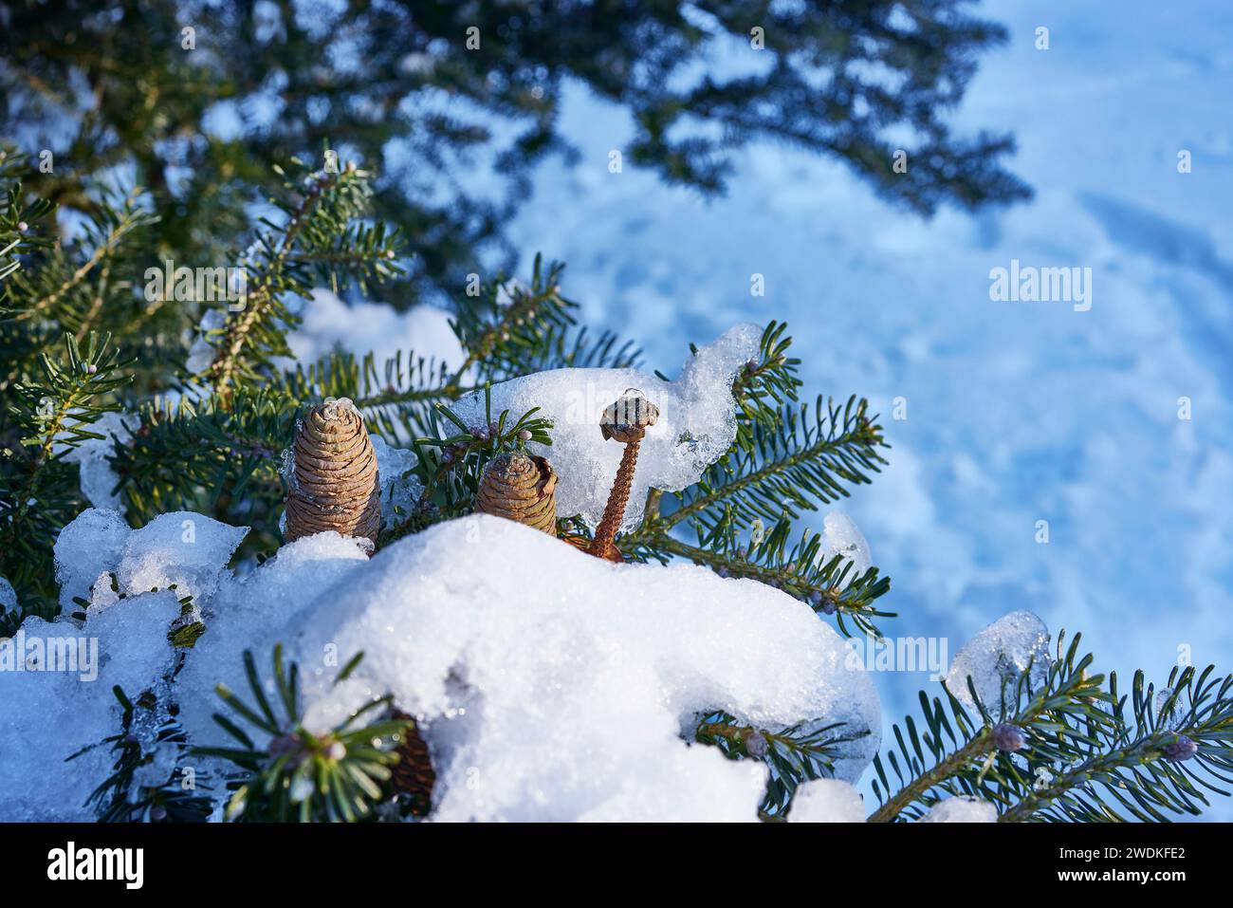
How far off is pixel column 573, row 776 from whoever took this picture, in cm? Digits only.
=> 31.2
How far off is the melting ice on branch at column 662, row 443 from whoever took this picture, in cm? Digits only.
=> 41.5
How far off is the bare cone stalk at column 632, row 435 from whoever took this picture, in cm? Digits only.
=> 37.2
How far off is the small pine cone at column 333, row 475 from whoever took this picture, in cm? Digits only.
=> 37.0
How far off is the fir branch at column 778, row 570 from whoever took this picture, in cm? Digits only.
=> 43.0
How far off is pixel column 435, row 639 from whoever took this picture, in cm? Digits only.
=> 31.4
